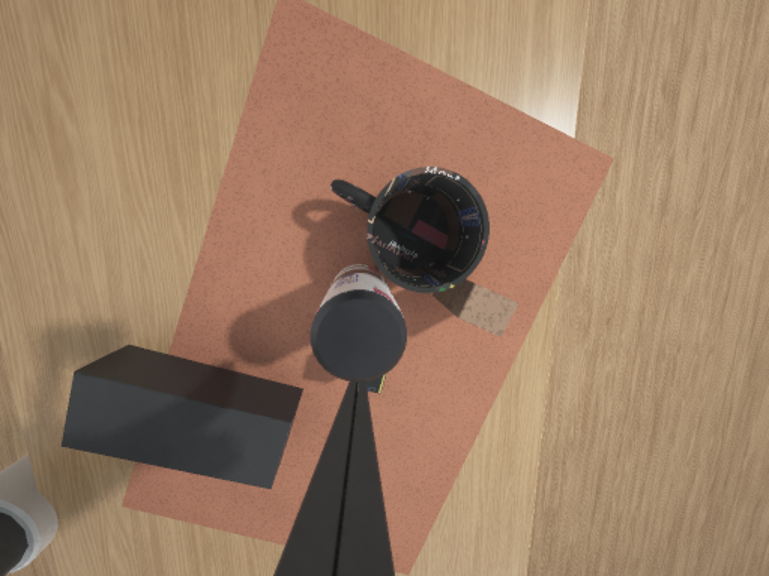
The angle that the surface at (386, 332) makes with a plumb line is 90 degrees.
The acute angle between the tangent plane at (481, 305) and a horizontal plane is 0 degrees.
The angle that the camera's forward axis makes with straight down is 12 degrees.
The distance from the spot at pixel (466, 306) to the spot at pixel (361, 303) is 4 in.
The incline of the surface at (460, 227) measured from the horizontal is 86 degrees.
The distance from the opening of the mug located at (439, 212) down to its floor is 3 in.
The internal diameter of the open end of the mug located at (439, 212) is 3 in.
